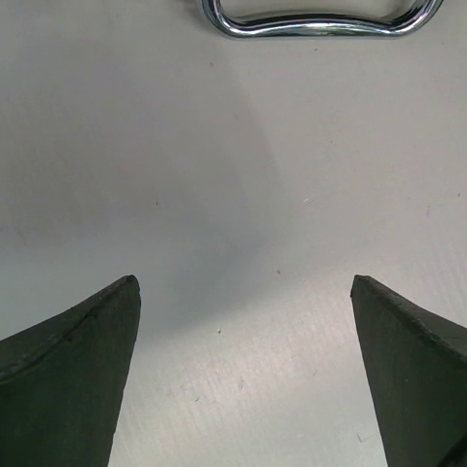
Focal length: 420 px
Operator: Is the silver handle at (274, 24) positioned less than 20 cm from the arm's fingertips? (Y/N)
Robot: Y
